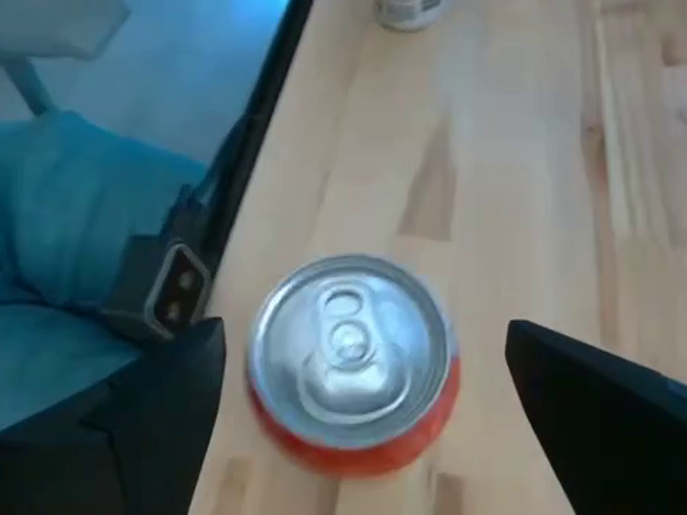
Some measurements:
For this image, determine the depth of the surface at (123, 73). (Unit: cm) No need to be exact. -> 135 centimetres
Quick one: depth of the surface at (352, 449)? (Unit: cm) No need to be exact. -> 12 centimetres
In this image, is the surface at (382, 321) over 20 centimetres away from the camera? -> No
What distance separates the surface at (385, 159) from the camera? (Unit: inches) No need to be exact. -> 12 inches
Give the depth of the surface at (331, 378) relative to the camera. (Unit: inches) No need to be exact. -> 5 inches
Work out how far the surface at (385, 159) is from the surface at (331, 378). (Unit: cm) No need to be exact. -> 21 centimetres
